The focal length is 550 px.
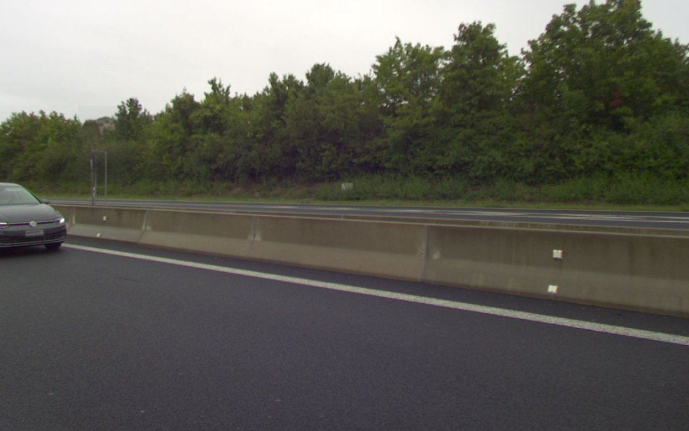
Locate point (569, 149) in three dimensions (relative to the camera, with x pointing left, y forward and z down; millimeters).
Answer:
(-13127, 33687, -3809)

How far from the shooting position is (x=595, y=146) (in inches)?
1297

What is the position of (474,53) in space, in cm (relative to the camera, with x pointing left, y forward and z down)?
(-899, 3858, -1088)

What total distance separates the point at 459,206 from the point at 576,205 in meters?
6.02

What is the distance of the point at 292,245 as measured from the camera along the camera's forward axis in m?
9.48

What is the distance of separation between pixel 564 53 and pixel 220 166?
2762 centimetres

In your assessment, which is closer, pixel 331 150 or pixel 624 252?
pixel 624 252

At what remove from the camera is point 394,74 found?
42.5m

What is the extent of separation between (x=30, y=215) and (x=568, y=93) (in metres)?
30.6

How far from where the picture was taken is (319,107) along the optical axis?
41.6 metres

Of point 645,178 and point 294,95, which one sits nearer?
point 645,178

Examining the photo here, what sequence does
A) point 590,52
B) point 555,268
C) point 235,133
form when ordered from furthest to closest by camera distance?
point 235,133 > point 590,52 > point 555,268

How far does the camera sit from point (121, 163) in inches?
635

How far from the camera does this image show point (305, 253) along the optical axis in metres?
9.24

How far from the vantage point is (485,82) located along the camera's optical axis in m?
37.5

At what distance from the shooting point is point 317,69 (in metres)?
47.5

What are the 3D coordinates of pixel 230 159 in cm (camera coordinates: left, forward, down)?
(954, 4513, -456)

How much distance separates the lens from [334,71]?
48053 mm

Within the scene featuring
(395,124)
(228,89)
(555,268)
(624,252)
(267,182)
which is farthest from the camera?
(228,89)

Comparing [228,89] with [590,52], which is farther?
[228,89]

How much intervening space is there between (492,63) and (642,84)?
32.8 ft

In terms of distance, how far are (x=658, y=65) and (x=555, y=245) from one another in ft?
110

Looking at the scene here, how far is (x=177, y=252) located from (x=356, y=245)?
4169 millimetres
